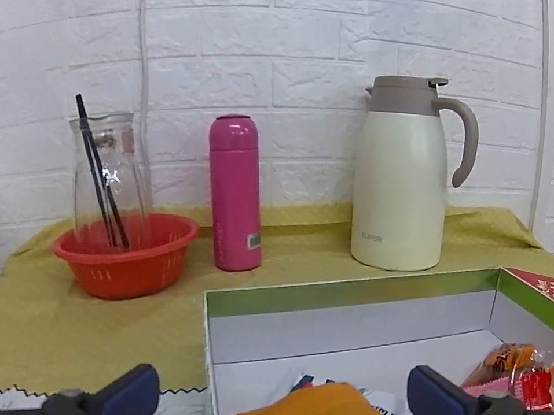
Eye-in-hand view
The move from the green-rimmed box seen at column 417, row 286 to the orange basket seen at column 128, row 258 in camera left/right, up/down and forward/back is 280 mm left, 27 mm up and 63 mm forward.
To be horizontally centred in the photo, the cream jug seen at column 403, row 182 would need to move left.
Moving the pink flask seen at column 235, row 194 over to the orange basket seen at column 128, row 258 requires a horizontal shift in the frame to the left.
Pushing the green-rimmed box seen at column 417, row 286 to the cream jug seen at column 403, row 182 moves it, in depth from the camera, farther
Along the image's vertical axis, the cream jug seen at column 403, row 182 is displaced from the green-rimmed box seen at column 417, row 286 in this direction: up.
Sliding the green-rimmed box seen at column 417, row 286 over to the pink flask seen at column 235, row 194 would move it in the image in this vertical direction: up.
